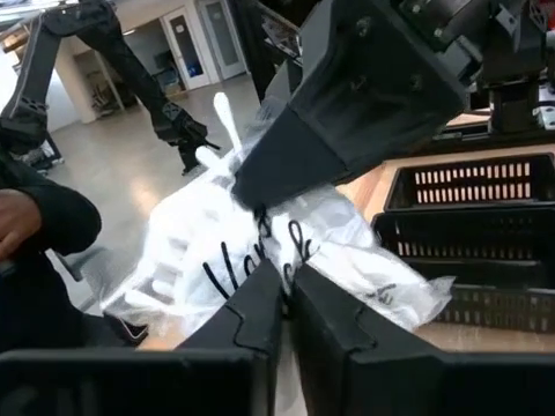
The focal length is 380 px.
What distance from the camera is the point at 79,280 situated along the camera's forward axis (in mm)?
753

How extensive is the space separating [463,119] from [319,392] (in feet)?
2.209

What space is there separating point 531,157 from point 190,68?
18.738ft

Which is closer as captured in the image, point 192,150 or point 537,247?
point 537,247

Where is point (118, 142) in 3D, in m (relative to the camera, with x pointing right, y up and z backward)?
(-2.207, 0.904, -4.964)

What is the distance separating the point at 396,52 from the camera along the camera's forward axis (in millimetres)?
120

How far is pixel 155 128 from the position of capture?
0.814 meters

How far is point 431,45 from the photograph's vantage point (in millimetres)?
123

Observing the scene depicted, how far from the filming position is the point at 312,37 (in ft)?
0.426

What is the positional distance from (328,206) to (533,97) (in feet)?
1.779

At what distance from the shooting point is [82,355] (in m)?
0.033

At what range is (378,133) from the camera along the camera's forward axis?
128 mm

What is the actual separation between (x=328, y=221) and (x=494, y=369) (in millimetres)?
92

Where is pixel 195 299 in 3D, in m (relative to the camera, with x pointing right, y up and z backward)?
(-0.026, -0.029, -0.115)

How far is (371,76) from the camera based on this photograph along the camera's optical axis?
0.415 feet

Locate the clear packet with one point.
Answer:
[220, 250]

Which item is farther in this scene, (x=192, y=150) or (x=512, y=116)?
(x=192, y=150)

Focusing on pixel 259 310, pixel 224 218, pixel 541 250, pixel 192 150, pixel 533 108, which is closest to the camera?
pixel 259 310
